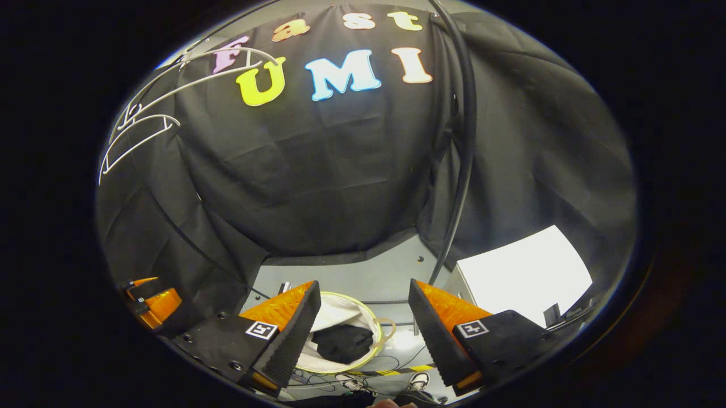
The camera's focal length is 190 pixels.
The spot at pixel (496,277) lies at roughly 36 cm from the camera.
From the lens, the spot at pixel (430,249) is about 113 cm away.
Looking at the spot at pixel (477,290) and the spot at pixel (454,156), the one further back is the spot at pixel (454,156).
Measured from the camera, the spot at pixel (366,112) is 80 cm away.
